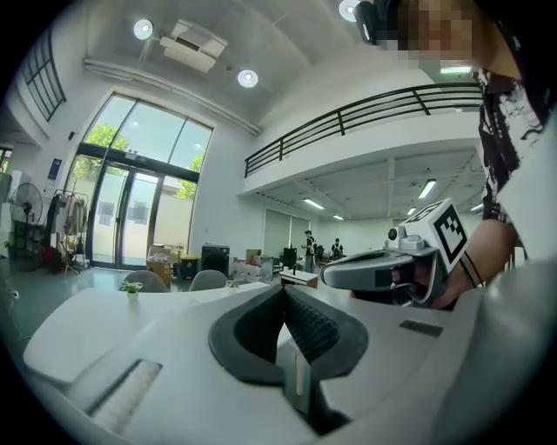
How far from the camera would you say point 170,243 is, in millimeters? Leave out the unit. 2977
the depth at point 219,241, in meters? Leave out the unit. 3.820
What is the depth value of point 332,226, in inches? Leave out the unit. 280.6
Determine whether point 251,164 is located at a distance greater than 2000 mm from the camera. Yes.
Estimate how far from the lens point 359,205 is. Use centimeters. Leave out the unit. 489.2
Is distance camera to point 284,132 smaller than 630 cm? Yes.
